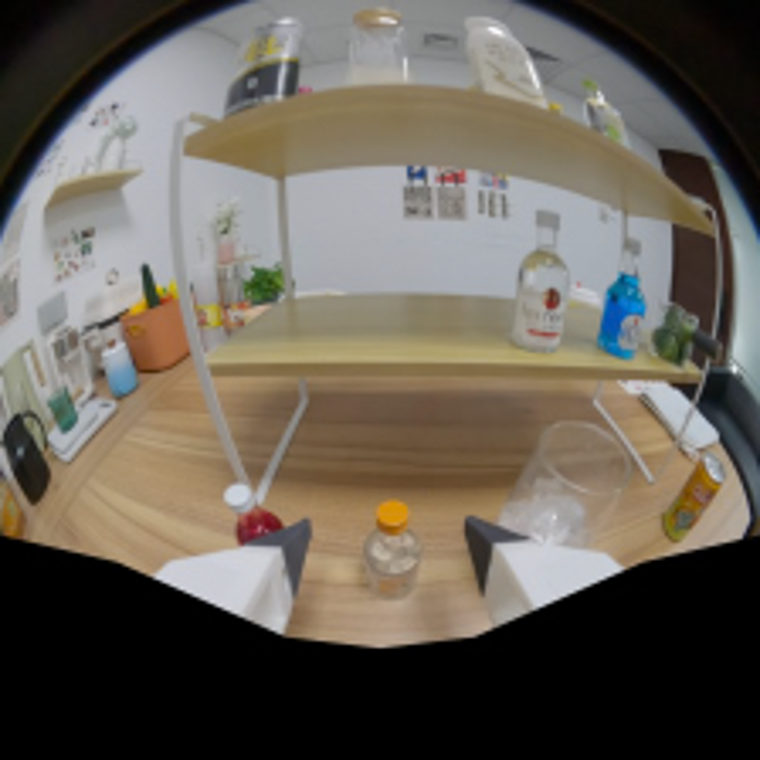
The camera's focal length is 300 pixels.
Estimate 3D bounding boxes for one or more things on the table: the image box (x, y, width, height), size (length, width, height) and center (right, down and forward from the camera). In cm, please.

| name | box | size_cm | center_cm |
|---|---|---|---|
| clear bottle with orange cap | [363, 499, 58, 98] | [3.5, 2.9, 9.8] | [0.8, 12.0, 16.7] |

